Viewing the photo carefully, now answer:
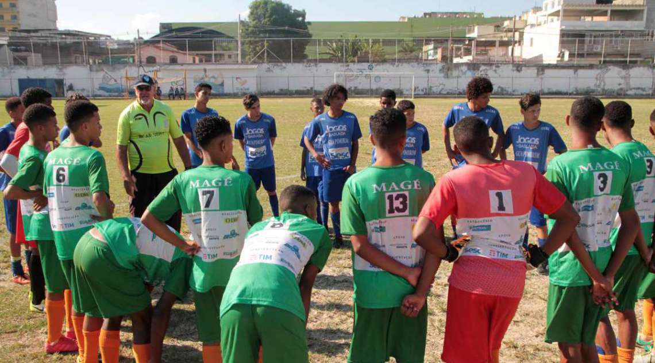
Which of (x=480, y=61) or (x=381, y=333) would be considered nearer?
(x=381, y=333)

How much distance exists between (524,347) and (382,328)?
7.00ft

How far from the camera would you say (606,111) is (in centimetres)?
414

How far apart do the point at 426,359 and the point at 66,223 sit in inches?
132

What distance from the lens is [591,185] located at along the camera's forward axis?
11.5 feet

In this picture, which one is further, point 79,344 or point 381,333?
point 79,344

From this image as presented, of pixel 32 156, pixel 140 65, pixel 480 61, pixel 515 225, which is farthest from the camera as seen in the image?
pixel 480 61

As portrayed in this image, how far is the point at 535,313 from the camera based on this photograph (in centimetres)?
551

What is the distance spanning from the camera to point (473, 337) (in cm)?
316

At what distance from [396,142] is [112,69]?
2446 inches

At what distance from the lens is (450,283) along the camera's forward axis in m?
3.26

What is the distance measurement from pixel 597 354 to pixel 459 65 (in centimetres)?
6033

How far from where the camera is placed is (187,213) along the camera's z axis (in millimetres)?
3670

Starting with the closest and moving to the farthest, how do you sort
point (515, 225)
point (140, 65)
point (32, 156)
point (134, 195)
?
point (515, 225) < point (32, 156) < point (134, 195) < point (140, 65)

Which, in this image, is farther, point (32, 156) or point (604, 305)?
point (32, 156)

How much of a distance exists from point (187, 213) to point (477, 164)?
203cm

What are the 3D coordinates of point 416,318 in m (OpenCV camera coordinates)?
(0.58, 0.90, 3.33)

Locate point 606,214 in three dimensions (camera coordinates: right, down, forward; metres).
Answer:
(1.96, 0.23, 3.58)

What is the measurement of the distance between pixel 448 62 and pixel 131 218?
6100 centimetres

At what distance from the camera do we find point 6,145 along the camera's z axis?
21.4 feet

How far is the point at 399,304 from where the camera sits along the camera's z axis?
327 cm

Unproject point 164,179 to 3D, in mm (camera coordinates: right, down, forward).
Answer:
(-2114, -22, 6605)

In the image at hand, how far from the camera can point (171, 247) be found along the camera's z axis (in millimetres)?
4004
